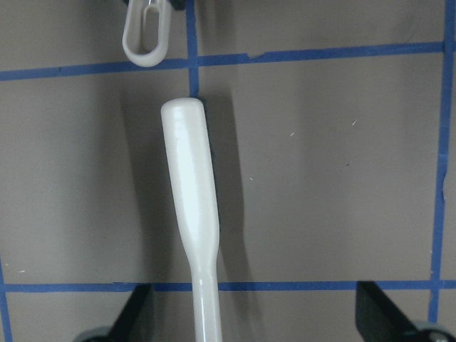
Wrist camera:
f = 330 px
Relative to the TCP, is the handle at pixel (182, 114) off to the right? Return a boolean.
False

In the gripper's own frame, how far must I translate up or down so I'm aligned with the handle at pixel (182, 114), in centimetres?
Up by 9.4 centimetres

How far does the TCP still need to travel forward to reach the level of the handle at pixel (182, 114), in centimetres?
13.1 centimetres

